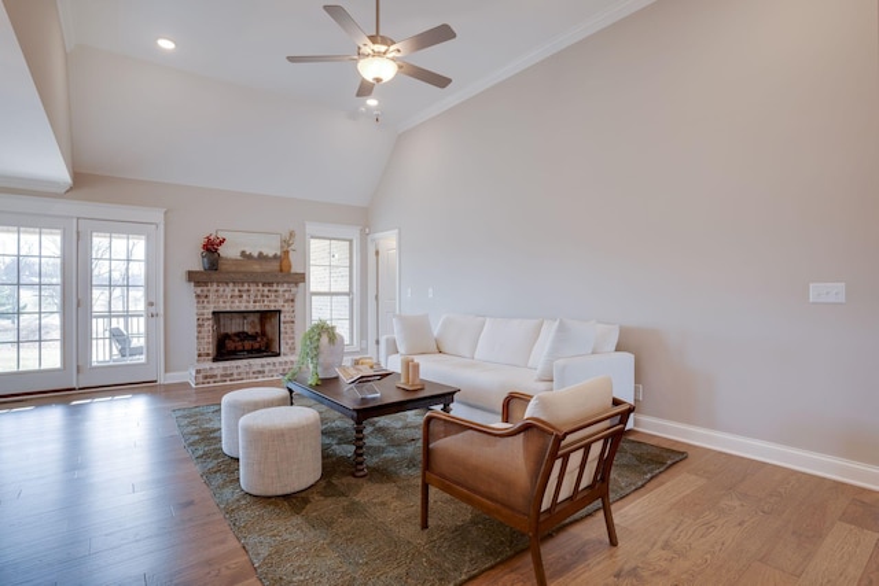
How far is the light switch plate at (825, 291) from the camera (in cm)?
277.1
